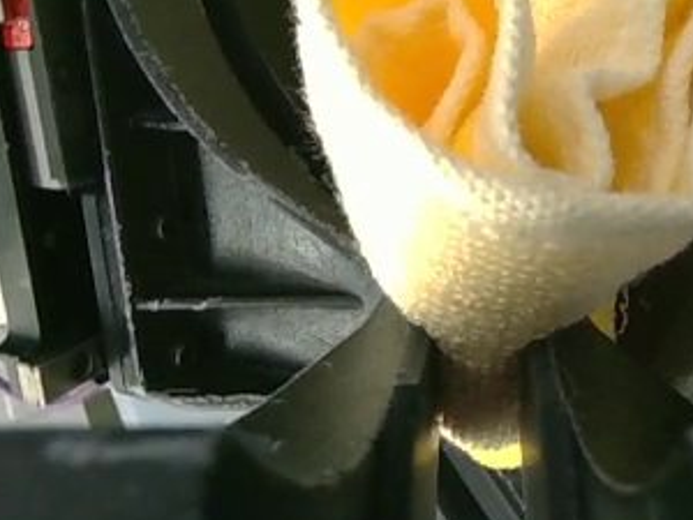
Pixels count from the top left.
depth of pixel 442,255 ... 0.10 metres.
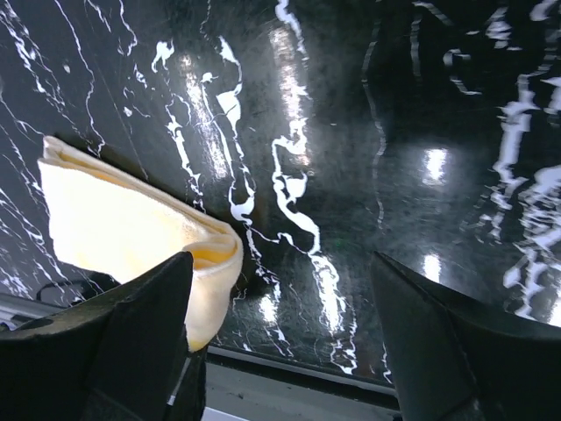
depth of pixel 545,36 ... 0.13 metres.
